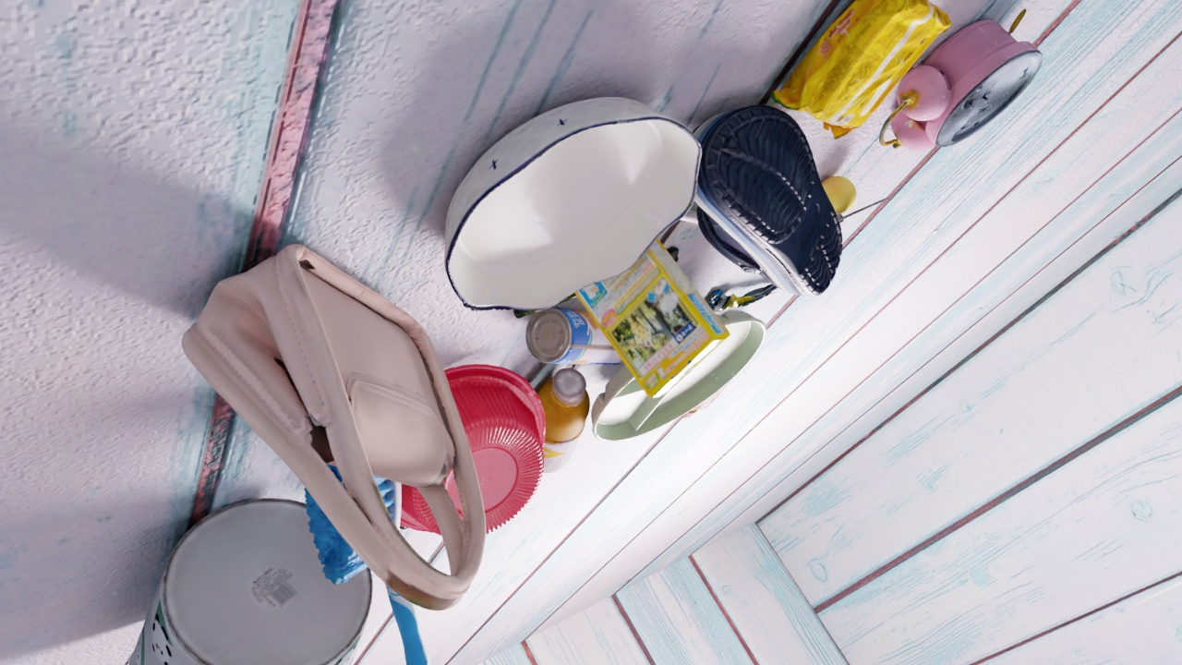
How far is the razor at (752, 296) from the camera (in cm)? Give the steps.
Edge pixels: (706, 301), (776, 287)
True size across the line of sight ≈ 8.9 cm
Size in the image = √((776 − 706)² + (301 − 287)²) = 71 px
Focal length ≈ 850 px
Depth = focal length × true size / size in the image = 850 × 8.9 / 71 = 106.5 cm
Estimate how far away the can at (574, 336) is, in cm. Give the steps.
Edge pixels: (525, 340), (608, 340)
True size across the line of sight ≈ 8.2 cm
Size in the image = 608 − 525 = 83 px
Depth = focal length × true size / size in the image = 850 × 8.2 / 83 = 84.0 cm
